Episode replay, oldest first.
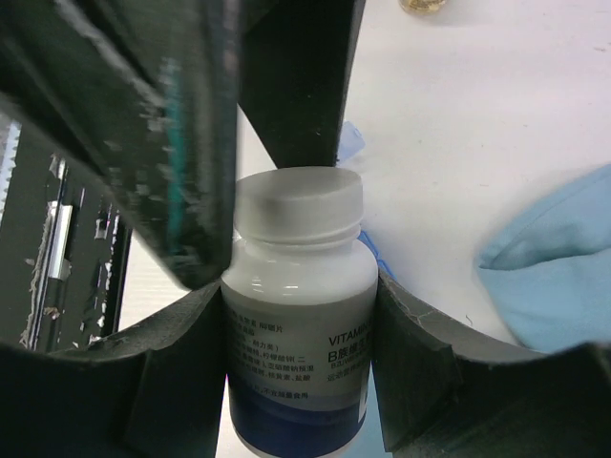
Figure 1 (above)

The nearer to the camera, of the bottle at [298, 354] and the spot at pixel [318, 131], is the bottle at [298, 354].
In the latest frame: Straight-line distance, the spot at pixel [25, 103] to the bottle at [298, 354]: 8.2 cm.
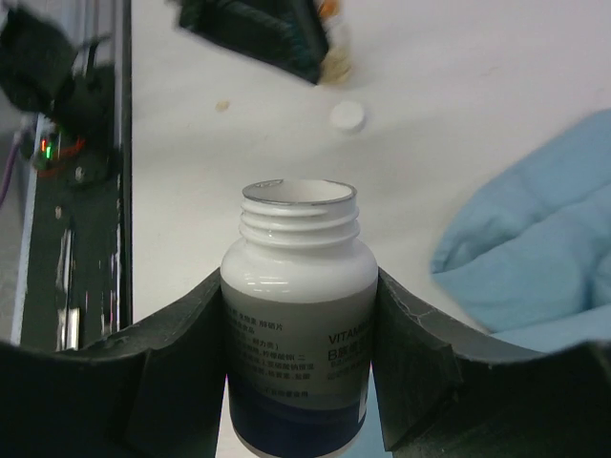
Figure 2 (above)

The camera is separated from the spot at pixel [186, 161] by 48.3 cm.
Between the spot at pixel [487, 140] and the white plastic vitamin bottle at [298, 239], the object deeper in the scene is the spot at pixel [487, 140].
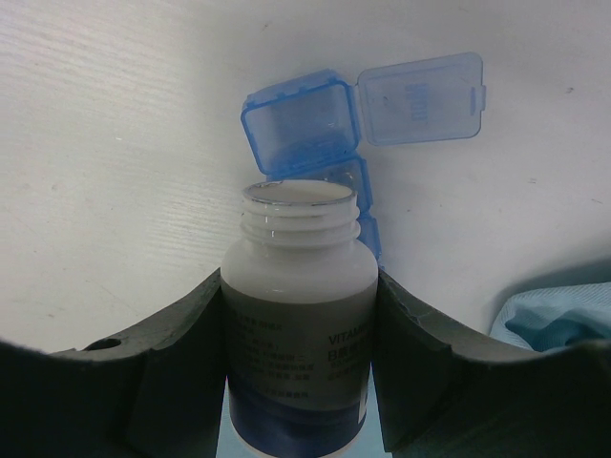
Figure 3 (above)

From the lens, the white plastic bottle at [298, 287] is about 9.7 cm away.
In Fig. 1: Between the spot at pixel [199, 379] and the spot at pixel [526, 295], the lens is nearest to the spot at pixel [199, 379].
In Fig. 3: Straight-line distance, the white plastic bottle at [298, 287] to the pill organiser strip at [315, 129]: 6.3 cm.
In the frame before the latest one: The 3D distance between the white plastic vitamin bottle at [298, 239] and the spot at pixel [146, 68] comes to 58.4 cm.
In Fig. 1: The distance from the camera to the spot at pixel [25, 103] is 6.3 cm.
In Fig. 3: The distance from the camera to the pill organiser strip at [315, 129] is 13.3 cm.
